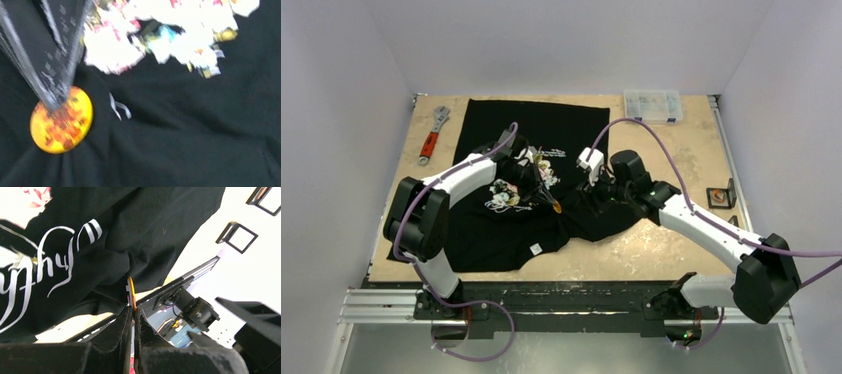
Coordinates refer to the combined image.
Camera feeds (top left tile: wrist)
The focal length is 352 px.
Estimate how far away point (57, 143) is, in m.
0.224
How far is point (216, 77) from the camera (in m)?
0.297
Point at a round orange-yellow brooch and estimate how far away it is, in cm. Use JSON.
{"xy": [61, 119], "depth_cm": 22.0}
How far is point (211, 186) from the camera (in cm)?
26.2
